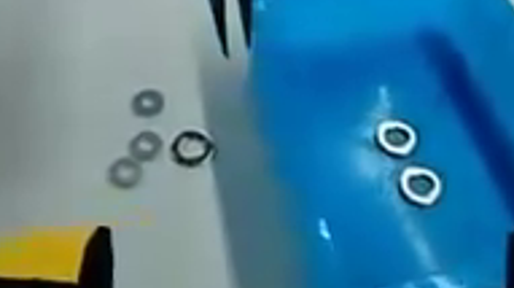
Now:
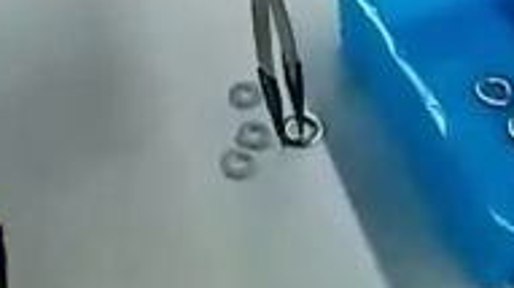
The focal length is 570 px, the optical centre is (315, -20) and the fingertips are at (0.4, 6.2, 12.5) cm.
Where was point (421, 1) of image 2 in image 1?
[342, 34]
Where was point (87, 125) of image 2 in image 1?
out of view
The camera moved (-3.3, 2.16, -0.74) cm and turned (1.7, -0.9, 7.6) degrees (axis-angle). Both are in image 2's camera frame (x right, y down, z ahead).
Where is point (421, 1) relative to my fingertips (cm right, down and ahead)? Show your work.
Match in image 1: (342, 34)
Lens distortion: small
With the camera's turn undone = (342, 34) rotated by (-1.7, 0.9, -7.6) degrees = (359, 46)
Parallax in x = 359 - 421 = -62 px
Pixels from centre = 359 - 315 = 44 px
Depth = (focal length * move right - pixels from centre * move ahead) / parallax = (570 * (-3.3) - 44 * (-0.74)) / (-62) = (-1881 - (-32.56)) / (-62) = -1848.44 / (-62) = 29.8 cm
Right of the camera = (x - centre x) * depth / focal length = (421 - 315) * 29.8 / 570 = 5.5 cm
Down from the camera = (y - centre y) * depth / focal length = (1 - (-20)) * 29.8 / 570 = 1.1 cm
From the fingertips = (right, down, depth) - fingertips = (5.5, 1.1, 29.8) - (0.4, 6.2, 12.5) = (5.1, -5.1, 17.3) cm
Between the fingers? no
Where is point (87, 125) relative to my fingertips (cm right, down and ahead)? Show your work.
Match in image 1: out of view, so can't triangulate
Depth ≈ 25.1 cm
Right of the camera ≈ -10.9 cm
Down from the camera ≈ 6.9 cm
From the fingertips = (right, down, depth) - fingertips = (-10.9, 6.9, 25.1) - (0.4, 6.2, 12.5) = (-11.3, 0.7, 12.6) cm
Between the fingers? no
